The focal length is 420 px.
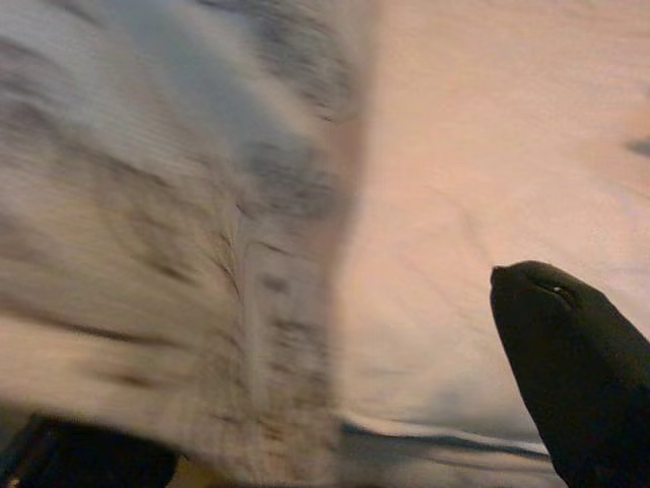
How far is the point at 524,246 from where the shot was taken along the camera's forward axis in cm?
35.7

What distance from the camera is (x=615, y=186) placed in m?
0.40

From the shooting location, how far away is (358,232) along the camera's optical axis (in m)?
0.39

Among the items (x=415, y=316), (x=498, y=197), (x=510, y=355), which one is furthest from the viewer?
(x=498, y=197)

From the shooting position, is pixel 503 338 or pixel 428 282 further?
pixel 428 282

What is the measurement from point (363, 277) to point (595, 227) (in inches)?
8.32

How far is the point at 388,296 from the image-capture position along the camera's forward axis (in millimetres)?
334

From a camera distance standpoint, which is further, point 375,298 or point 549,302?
point 375,298

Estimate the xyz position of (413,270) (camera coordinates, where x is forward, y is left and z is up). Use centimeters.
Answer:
(34.9, -7.3, -2.0)

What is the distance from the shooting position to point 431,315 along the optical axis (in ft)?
1.05

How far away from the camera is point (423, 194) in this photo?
1.385 feet

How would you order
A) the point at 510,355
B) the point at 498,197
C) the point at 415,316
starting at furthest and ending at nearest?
the point at 498,197 > the point at 415,316 > the point at 510,355

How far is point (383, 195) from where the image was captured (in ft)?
1.40

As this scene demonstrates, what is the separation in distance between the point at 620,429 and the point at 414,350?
25.1 centimetres

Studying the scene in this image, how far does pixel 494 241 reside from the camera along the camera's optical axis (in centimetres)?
36.5

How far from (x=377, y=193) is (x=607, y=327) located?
1.201 ft

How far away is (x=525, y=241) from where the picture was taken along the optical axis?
0.36m

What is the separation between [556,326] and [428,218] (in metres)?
0.33

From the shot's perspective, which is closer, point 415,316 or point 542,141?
point 415,316

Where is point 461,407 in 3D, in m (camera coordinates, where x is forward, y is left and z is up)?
(0.298, -0.097, -0.114)

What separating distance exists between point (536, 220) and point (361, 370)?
0.707 ft

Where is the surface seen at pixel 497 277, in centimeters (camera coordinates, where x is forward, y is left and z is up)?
(10.0, -4.1, -0.7)

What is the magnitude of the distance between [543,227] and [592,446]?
0.34m
